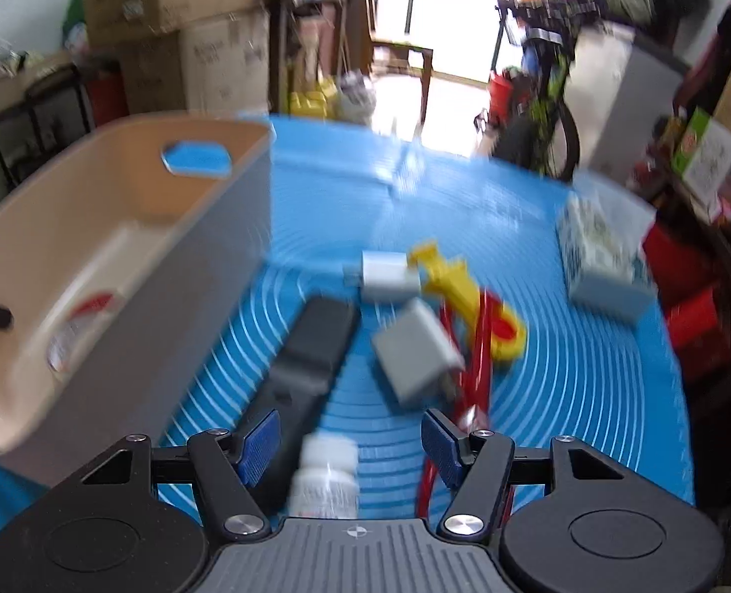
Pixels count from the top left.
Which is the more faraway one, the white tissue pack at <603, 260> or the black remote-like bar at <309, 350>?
the white tissue pack
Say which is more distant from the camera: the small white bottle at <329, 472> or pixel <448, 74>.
pixel <448, 74>
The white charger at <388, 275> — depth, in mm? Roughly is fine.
296 mm
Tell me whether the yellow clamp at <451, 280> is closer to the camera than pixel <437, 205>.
yes
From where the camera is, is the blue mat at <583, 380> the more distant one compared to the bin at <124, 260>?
no
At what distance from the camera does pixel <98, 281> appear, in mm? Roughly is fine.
292 mm
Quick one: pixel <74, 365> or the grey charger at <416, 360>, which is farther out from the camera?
the grey charger at <416, 360>
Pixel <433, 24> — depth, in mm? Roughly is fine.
2351 mm
